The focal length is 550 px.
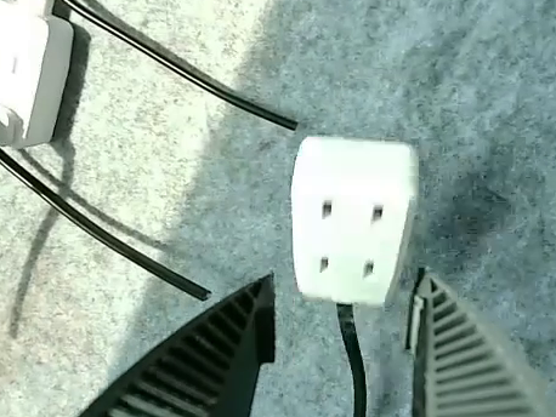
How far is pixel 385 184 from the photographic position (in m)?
0.128

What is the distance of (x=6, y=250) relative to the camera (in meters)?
0.254

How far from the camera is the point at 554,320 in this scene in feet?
0.653

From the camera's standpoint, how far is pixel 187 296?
236mm

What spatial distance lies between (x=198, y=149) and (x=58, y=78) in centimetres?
6.0

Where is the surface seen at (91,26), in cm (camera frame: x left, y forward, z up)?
(7.2, 21.8, 7.1)

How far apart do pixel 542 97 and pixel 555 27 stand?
0.023 metres

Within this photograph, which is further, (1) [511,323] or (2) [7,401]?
(2) [7,401]

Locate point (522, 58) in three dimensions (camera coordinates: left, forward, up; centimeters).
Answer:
(-8.2, 18.1, 5.0)

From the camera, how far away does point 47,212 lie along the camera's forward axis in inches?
9.58

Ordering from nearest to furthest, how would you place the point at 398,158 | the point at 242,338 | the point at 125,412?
the point at 125,412
the point at 242,338
the point at 398,158

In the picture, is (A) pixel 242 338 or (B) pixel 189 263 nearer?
(A) pixel 242 338

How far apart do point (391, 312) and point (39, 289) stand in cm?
15.8

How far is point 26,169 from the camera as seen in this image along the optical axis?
241 millimetres

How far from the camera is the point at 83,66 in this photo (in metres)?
0.223

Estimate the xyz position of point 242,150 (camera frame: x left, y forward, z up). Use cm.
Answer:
(1.4, 21.4, 2.2)

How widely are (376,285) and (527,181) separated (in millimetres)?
83

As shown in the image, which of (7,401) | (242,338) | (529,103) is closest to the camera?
(242,338)

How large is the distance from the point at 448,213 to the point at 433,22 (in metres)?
0.068

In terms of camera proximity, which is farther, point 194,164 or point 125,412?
point 194,164

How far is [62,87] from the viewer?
22.1cm

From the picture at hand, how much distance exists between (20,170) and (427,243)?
166 millimetres

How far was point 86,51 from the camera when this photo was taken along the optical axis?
22.1 cm
